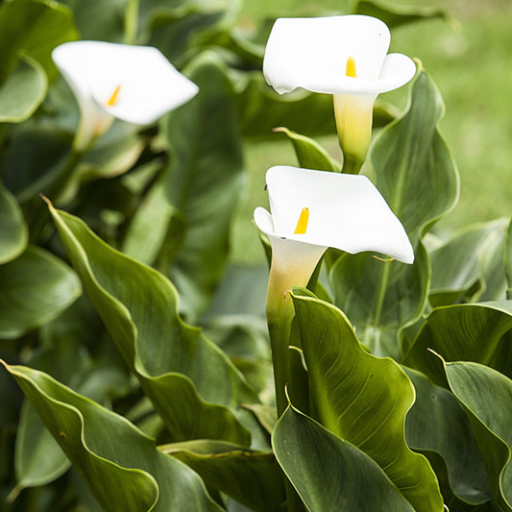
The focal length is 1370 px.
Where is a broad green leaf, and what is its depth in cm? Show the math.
Location: (416, 209)
Edge pixels: (372, 350), (433, 83)
Apparent size = sqrt((433 - 372)**2 + (350 - 83)**2) = 274 px
True size ~ 22.3 cm
Depth = focal length * true size / apparent size = 1370 * 22.3 / 274 = 111.5 cm
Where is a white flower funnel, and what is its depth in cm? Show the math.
Location: (337, 70)
Edge pixels: (280, 18), (372, 105)
Apparent size = sqrt((372 - 280)**2 + (105 - 18)**2) = 127 px
True size ~ 8.9 cm
Depth = focal length * true size / apparent size = 1370 * 8.9 / 127 = 96.0 cm
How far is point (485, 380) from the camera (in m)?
0.949
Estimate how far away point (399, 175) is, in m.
1.123
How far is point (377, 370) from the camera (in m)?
0.925
